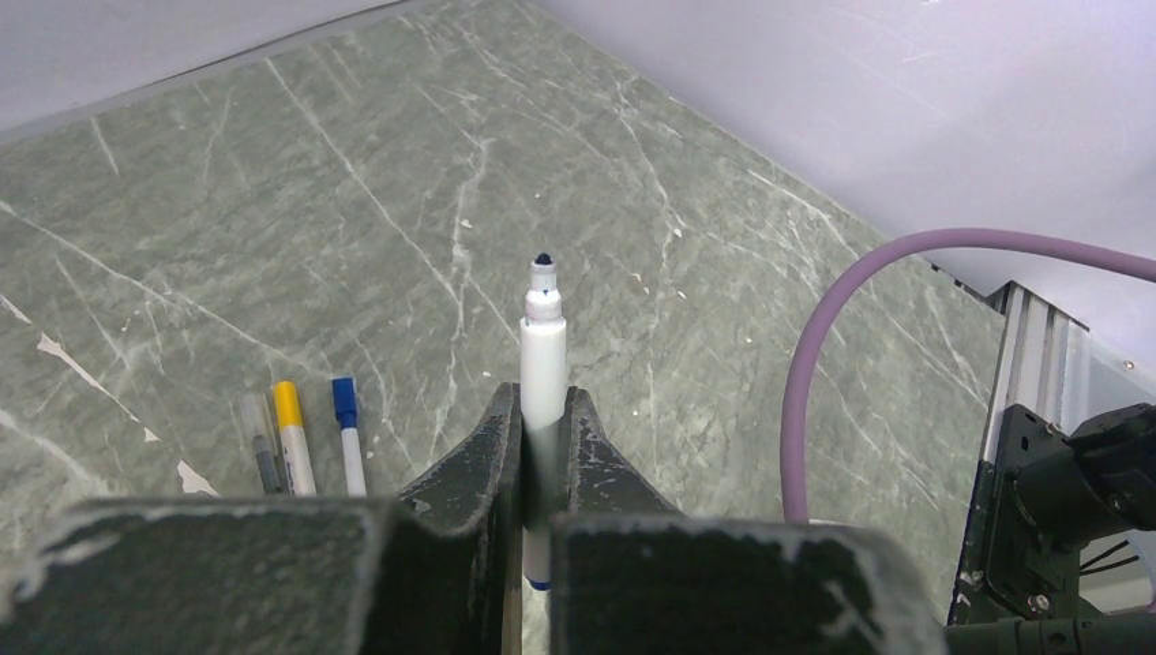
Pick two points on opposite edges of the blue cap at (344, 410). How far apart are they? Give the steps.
Real size ≈ 3.0 cm
Endpoints: (341, 379), (347, 427)
Size in the image = √((347 - 341)² + (427 - 379)²) = 48 px
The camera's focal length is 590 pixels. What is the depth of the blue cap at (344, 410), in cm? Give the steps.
Depth = focal length × real size / size in the image = 590 × 3.0 / 48 = 36.9 cm
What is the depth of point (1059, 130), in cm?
54.8
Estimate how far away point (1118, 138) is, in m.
0.529
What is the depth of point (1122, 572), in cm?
45.3
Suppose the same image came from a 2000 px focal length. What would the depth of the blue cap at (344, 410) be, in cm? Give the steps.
Depth = focal length × real size / size in the image = 2000 × 3.0 / 48 = 125.0 cm
